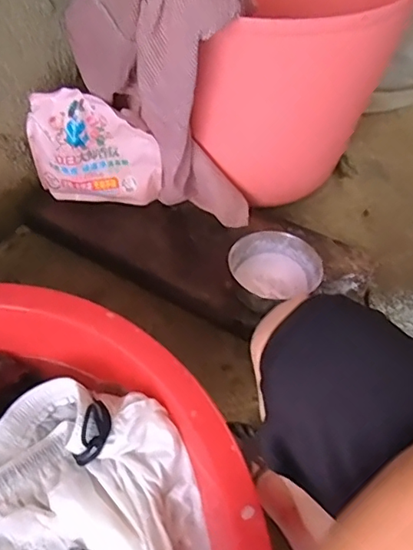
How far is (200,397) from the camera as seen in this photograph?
603 mm

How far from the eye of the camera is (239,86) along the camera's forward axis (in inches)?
29.92

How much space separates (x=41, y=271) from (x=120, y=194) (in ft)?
0.638

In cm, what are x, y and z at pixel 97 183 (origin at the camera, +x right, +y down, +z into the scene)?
(-18.6, -15.6, 88.4)

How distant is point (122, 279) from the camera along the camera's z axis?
0.915 m

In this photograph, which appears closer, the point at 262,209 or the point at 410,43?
the point at 262,209

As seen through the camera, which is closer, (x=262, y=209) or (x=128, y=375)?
(x=128, y=375)

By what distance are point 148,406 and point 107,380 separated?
0.116 meters

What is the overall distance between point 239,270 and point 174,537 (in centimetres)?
40.0

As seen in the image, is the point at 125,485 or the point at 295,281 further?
the point at 295,281

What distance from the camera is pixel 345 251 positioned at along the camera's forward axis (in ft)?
2.915

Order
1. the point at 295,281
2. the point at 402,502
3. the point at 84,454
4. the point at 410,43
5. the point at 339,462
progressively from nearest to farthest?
the point at 402,502
the point at 339,462
the point at 84,454
the point at 295,281
the point at 410,43

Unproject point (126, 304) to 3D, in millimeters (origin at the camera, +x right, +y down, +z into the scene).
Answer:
(-140, 52, 904)

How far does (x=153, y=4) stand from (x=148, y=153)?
0.269 meters

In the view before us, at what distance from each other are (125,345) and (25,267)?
0.363 meters

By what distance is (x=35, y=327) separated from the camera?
67.2 centimetres

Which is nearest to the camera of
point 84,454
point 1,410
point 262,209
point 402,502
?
point 402,502

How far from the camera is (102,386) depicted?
2.300 feet

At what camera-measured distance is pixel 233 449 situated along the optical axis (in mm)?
575

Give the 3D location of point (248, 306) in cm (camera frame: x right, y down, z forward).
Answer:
(6.2, 4.7, 79.0)

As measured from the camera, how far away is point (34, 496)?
0.605 metres

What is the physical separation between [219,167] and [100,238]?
0.235 m

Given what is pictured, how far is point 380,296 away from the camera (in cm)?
91.0
